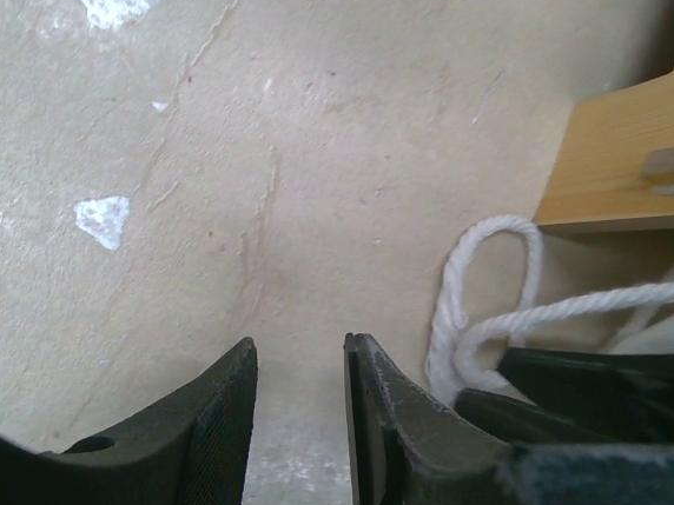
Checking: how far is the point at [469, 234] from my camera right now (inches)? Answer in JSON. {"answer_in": 8.3}
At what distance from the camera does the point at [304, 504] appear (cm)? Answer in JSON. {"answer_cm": 18.6}
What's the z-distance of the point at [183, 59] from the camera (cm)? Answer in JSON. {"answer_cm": 17.2}
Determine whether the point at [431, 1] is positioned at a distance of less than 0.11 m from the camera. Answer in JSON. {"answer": false}
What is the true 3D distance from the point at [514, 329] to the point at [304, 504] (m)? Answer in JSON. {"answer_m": 0.107}
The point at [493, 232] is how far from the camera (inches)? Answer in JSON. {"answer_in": 8.5}
